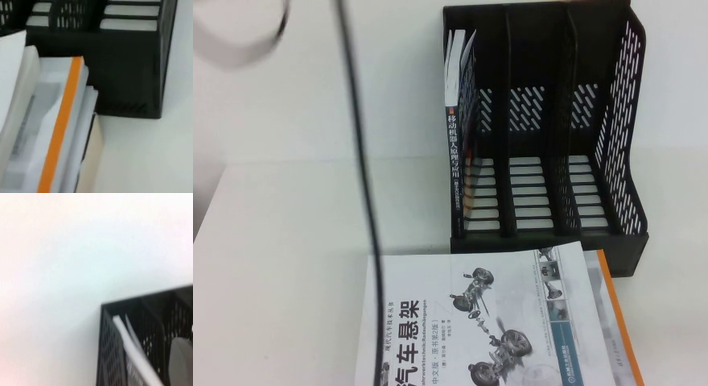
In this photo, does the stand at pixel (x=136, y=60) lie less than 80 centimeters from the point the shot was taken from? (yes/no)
yes
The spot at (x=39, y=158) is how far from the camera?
The spot at (x=39, y=158) sits about 31.4 centimeters away.
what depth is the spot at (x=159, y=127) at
It's roughly 41.5 centimeters from the lens.
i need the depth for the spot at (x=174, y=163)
38.9 centimeters from the camera.
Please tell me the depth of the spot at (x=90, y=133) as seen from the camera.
I'd estimate 37.2 centimeters.
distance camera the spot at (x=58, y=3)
It's about 39.0 centimeters away.
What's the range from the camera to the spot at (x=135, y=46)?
I'd say 36.1 centimeters.
